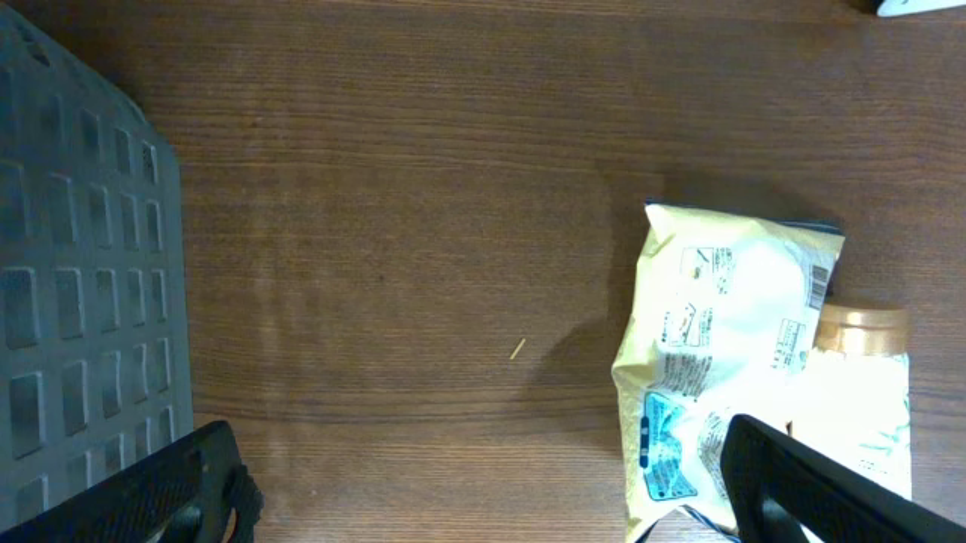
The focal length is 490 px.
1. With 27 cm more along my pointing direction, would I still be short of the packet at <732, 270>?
no
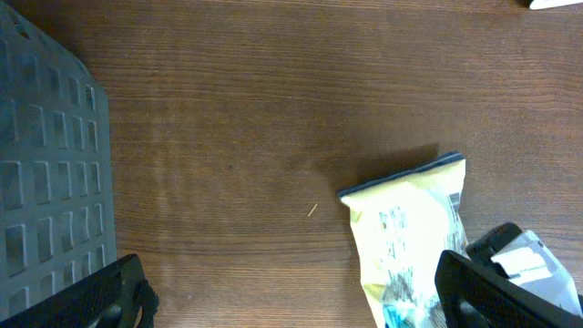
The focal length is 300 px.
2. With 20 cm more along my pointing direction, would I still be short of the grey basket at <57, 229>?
no
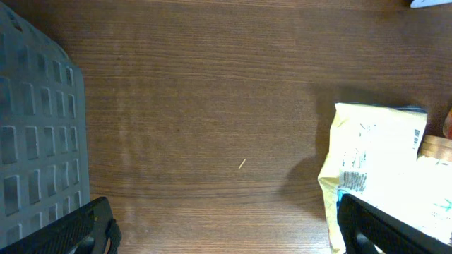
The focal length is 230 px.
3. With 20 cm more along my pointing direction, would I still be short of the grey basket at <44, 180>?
no
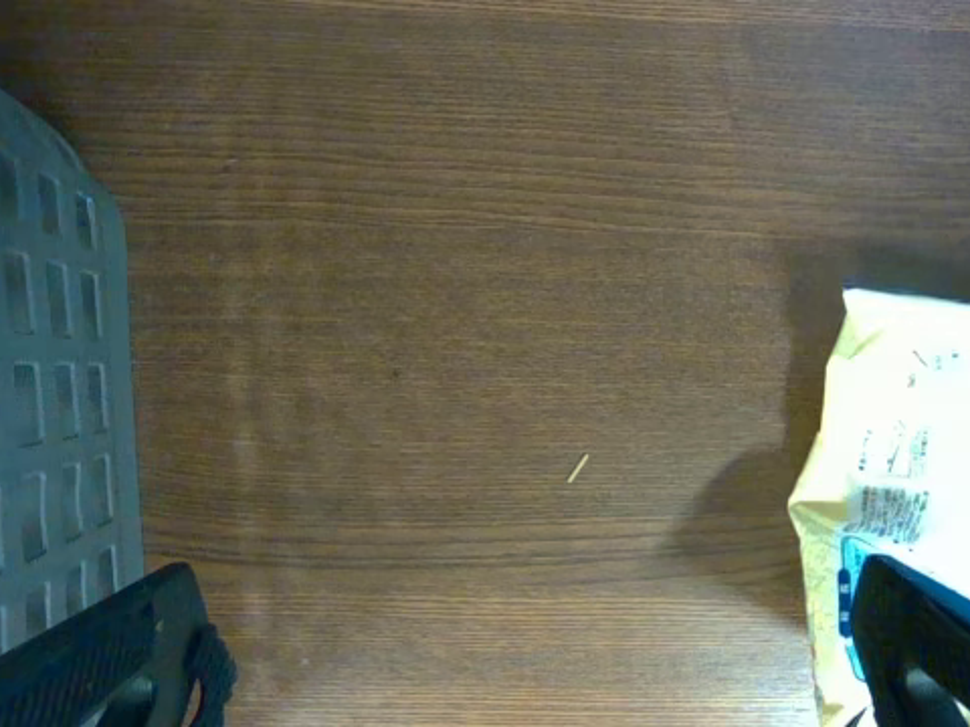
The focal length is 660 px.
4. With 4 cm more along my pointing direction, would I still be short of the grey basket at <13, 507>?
yes
